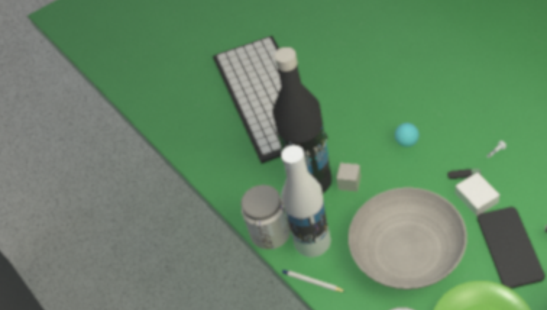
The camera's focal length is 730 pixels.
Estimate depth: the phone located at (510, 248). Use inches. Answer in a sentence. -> The picture puts the phone located at (510, 248) at a depth of 44.2 inches.
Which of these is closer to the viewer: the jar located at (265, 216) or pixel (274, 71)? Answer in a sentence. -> Of the jar located at (265, 216) and pixel (274, 71), the one in front from the camera's view is the jar located at (265, 216).
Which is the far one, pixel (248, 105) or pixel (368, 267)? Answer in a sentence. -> Of pixel (248, 105) and pixel (368, 267), the more remote from the camera is pixel (248, 105).
